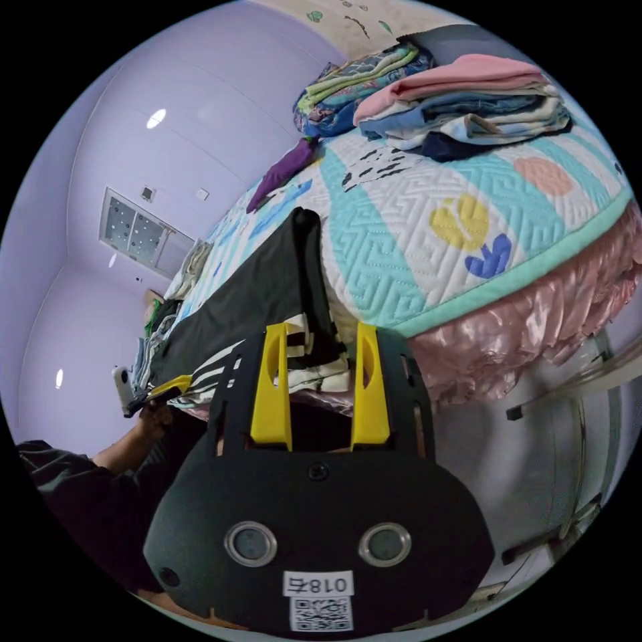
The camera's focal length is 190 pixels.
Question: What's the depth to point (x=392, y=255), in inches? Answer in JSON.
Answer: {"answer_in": 6.7}

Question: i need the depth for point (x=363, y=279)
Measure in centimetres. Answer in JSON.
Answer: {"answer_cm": 18.9}

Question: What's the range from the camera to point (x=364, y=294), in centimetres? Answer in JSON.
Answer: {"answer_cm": 19.0}

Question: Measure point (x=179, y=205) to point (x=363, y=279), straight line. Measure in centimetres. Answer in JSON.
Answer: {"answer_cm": 207.3}

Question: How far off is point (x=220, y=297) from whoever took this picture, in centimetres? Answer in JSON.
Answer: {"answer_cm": 37.0}

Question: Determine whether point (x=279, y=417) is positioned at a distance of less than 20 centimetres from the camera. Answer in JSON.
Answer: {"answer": true}

